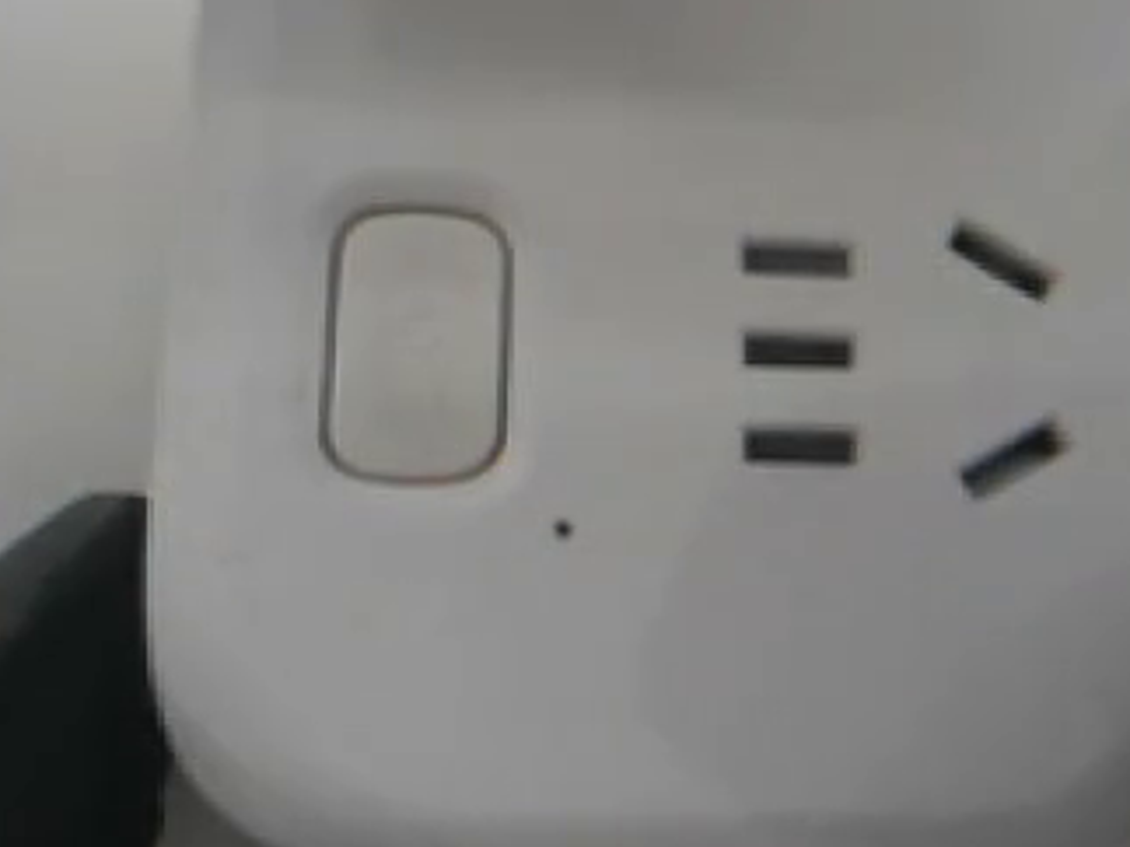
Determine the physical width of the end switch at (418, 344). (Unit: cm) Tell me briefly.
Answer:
The end switch at (418, 344) has a width of 1.1 cm.
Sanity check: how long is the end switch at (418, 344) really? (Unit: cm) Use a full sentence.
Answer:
The estimate for the length of the end switch at (418, 344) is 1.7 cm.
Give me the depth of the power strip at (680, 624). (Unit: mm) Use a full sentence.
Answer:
Looking through the camera, the power strip at (680, 624) is about 105 mm away.
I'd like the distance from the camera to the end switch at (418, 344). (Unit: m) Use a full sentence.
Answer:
Seen from the camera, the end switch at (418, 344) lies at a depth of 0.107 m.
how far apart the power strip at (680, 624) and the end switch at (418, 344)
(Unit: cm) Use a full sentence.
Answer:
Measured in 3D, the distance from the power strip at (680, 624) to the end switch at (418, 344) is 2.4 cm.
